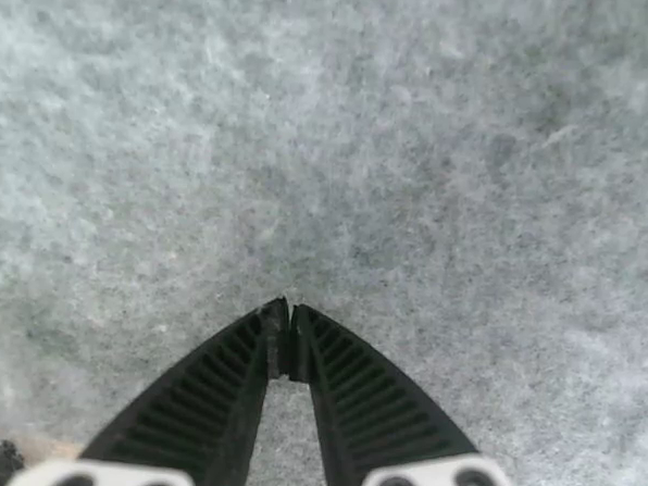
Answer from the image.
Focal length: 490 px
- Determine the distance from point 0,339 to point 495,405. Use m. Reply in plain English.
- I get 0.134 meters.
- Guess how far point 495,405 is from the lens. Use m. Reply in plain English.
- The camera is 0.144 meters from point 495,405.
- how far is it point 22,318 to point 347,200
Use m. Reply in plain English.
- About 0.086 meters, straight-line.
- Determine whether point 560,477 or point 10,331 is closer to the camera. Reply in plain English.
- Looks like point 10,331.
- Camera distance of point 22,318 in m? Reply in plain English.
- Looks like 0.122 meters.
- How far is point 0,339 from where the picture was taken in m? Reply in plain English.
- It's 0.124 meters away.
